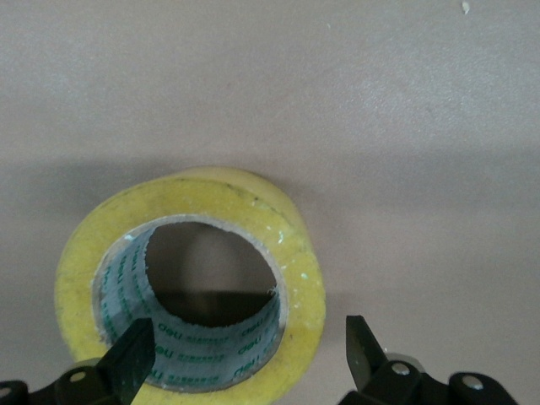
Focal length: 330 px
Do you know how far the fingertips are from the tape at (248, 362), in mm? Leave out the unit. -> 25
